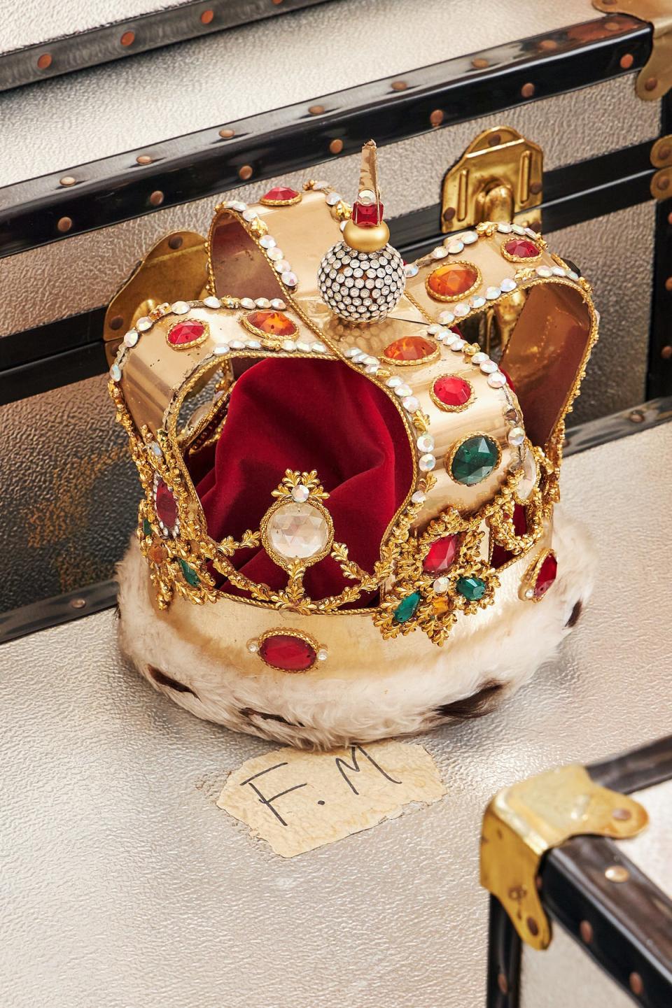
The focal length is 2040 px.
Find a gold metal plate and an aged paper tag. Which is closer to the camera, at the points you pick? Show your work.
Gold metal plate: pixel (541, 832), depth ≈ 75.8 cm
Aged paper tag: pixel (328, 792), depth ≈ 99.3 cm
Comparison: 75.8 < 99.3
Closer to the camera: gold metal plate
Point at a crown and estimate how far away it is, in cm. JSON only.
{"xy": [348, 459], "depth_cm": 100.1}
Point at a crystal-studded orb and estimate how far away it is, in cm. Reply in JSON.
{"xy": [361, 281], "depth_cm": 92.5}
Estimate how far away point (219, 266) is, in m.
1.051
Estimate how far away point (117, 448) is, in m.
1.156
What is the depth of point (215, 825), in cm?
99.2
